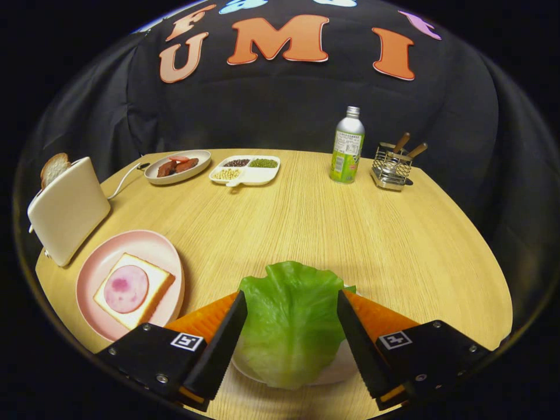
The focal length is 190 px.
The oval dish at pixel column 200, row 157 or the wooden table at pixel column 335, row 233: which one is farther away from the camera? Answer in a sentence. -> It's the oval dish.
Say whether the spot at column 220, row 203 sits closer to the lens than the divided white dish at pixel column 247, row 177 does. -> yes
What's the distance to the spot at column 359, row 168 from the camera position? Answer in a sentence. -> Its depth is about 475 millimetres.
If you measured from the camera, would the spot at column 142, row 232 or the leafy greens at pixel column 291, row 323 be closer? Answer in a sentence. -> That would be the leafy greens at pixel column 291, row 323.
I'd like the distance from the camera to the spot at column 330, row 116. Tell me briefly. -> 571 millimetres from the camera.
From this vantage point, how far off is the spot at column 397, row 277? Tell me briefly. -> 202 millimetres, roughly.
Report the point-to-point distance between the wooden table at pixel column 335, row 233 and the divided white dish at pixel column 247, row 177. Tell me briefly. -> Somewhere around 238 millimetres.
